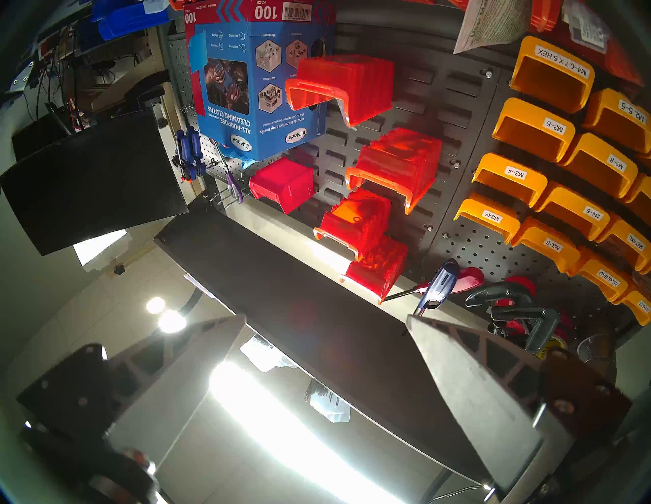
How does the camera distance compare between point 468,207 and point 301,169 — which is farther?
point 301,169

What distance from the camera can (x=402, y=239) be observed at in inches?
23.01

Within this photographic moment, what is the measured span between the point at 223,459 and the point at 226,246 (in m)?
1.604

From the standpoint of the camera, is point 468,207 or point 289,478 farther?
point 289,478

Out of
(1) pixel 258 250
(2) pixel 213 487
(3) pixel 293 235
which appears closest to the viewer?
(1) pixel 258 250

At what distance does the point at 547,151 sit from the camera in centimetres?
28.8

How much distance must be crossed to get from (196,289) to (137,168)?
31.69 inches

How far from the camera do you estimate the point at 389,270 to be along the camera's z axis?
1.736 feet

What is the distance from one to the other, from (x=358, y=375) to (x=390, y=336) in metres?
0.162

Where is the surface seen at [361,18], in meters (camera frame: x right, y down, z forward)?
(0.060, -0.381, 0.339)

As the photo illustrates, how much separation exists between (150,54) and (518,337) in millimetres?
1534

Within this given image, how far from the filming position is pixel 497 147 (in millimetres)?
350

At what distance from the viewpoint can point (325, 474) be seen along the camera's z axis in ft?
2.097

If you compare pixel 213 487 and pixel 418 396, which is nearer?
pixel 418 396

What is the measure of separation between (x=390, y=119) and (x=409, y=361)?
627mm

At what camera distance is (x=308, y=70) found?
0.305 m

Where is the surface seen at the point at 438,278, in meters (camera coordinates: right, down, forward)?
(0.198, 0.045, 0.421)

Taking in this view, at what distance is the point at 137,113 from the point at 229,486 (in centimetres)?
214.4

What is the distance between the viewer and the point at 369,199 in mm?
524

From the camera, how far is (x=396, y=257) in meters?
0.555

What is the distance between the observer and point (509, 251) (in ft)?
1.444

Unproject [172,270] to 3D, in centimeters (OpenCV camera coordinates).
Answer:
(-161.0, 18.1, 248.7)

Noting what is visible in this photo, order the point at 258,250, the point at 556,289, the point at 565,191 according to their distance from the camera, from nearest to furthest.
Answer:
the point at 565,191 → the point at 556,289 → the point at 258,250
